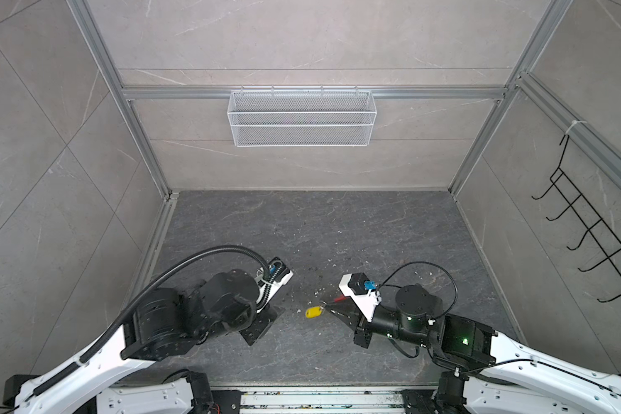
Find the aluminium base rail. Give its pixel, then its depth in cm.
(262, 407), 76.4 cm
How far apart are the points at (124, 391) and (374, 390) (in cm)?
58.2
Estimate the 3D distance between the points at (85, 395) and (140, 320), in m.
0.129
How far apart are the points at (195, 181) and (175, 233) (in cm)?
24.9
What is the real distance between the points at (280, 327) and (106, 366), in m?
0.558
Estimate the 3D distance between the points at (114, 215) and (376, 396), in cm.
90.9
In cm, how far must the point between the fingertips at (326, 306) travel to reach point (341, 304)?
4.6
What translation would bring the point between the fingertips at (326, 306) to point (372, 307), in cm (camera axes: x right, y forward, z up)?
8.2, -6.5, 1.7
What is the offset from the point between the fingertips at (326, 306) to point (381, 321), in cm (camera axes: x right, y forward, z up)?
9.4, -8.3, -0.2
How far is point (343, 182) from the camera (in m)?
1.246
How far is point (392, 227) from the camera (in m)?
1.112
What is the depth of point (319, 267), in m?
1.004
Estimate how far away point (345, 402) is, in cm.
76.8
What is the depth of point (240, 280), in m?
0.420
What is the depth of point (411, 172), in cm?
120.5
